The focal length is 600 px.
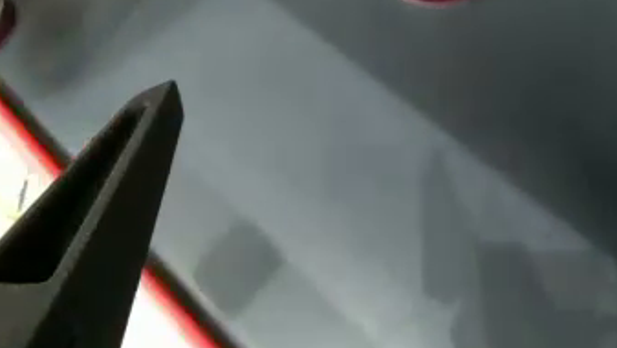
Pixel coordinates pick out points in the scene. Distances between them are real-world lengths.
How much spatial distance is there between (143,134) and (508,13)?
0.861 feet

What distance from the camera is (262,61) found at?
0.342 meters

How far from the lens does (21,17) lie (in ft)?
1.300

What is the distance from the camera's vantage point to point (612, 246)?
0.878 feet

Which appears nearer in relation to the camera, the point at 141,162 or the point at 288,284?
the point at 141,162

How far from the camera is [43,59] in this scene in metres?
0.380

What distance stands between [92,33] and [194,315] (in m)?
0.187

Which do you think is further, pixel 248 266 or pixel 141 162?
pixel 248 266

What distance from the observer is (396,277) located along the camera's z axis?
0.288 m

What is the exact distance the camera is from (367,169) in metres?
0.308

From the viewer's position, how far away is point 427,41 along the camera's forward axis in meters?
0.321

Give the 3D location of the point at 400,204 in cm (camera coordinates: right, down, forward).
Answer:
(4.6, 1.5, 29.8)

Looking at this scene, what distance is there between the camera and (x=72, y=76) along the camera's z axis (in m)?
0.371

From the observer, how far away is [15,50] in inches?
15.28

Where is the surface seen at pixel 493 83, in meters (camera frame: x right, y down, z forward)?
(0.097, -0.048, 0.304)

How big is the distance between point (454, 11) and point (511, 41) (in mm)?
36

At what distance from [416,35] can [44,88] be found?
22.3 centimetres

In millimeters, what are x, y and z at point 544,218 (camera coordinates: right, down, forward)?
(112, 21, 279)

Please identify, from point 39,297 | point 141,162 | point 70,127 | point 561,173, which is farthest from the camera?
point 70,127

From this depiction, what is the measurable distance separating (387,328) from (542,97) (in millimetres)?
138

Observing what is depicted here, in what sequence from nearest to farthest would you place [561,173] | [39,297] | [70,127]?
[39,297] < [561,173] < [70,127]

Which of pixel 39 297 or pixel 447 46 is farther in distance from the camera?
pixel 447 46

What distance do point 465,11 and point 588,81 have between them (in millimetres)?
76
